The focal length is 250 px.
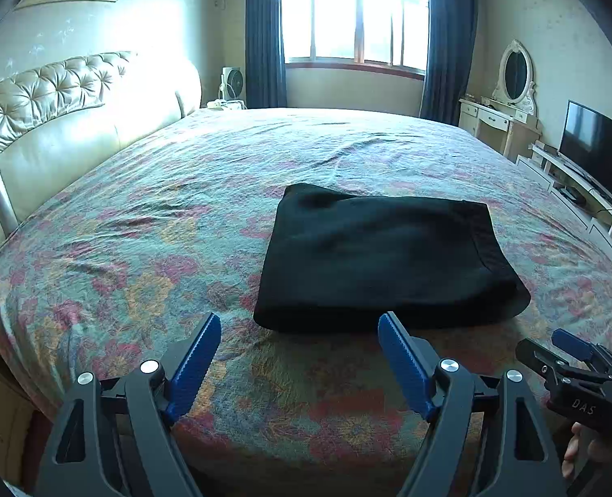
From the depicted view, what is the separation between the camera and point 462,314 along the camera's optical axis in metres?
0.22

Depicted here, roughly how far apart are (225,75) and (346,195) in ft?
8.17

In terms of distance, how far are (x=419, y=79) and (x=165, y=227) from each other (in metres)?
3.33

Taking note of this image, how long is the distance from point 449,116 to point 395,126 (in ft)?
7.09

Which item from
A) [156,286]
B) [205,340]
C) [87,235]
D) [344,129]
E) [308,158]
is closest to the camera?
[205,340]

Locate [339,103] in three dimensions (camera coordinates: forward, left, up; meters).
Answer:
(2.692, -0.418, 1.786)

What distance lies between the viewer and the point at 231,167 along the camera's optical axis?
0.60 m

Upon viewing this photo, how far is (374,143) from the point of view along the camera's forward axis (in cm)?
79.1

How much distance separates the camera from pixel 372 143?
2.594 feet

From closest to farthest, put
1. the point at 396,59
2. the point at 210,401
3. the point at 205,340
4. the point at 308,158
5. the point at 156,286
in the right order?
the point at 205,340 < the point at 210,401 < the point at 156,286 < the point at 308,158 < the point at 396,59

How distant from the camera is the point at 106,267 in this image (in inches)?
11.95

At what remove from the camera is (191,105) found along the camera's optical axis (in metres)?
1.37

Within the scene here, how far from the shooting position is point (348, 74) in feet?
8.10

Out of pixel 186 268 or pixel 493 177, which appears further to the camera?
pixel 493 177

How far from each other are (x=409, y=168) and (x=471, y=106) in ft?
8.37

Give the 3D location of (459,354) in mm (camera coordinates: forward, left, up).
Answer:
(213, -164, -112)

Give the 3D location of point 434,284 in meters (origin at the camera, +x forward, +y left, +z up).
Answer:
(0.232, -0.133, -0.037)

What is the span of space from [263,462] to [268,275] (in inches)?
6.93

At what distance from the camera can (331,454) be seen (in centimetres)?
14.7

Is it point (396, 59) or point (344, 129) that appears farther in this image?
point (396, 59)

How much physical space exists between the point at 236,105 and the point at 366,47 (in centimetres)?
190.3

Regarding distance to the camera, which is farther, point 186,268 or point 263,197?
point 263,197

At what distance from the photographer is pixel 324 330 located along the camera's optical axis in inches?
9.01
